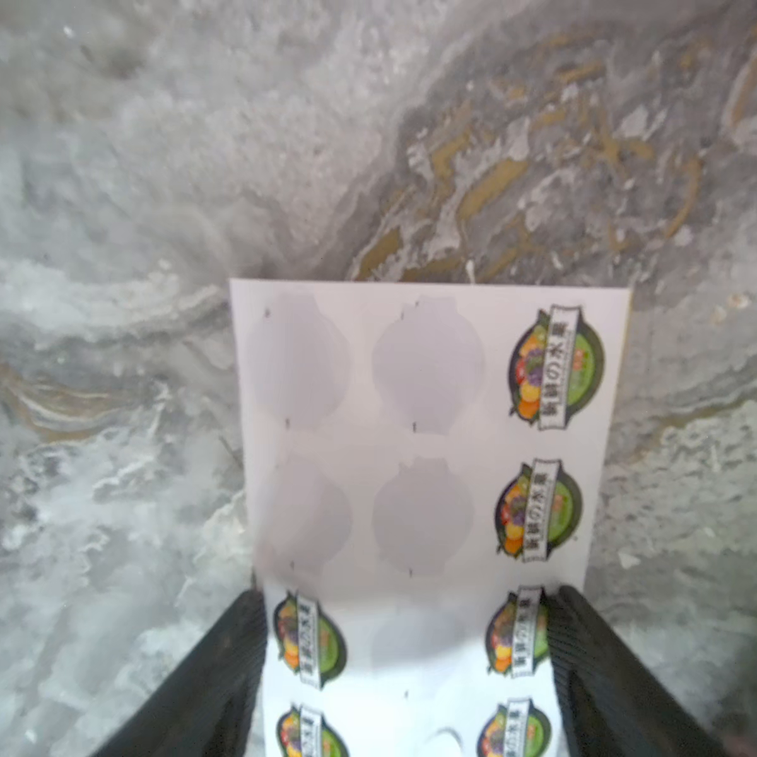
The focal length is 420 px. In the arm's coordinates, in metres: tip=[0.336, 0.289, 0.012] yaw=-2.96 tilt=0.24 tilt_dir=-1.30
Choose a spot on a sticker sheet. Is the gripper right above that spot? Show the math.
Sticker sheet: pixel (419, 426)
Spot straight below the gripper: (413, 614)
Gap right in the image: about 0.002 m
Gap up in the image: about 0.041 m
Image right, in the arm's axes = (cos(yaw), sin(yaw)) = (cos(-2.96), sin(-2.96)) = (-0.984, -0.181)
Image up, in the arm's axes = (-sin(yaw), cos(yaw)) = (0.181, -0.984)
Move = gap right * image right + gap up * image up = 0.002 * (-0.984, -0.181) + 0.041 * (0.181, -0.984) = (0.005, -0.041) m
Target = tip + move = (0.336, 0.289) + (0.005, -0.041) = (0.341, 0.248) m
Distance to move = sqrt(0.005^2 + (-0.041)^2) = 0.041 m
Lined up (within 0.02 m)? 0.041 >= 0.02, so no
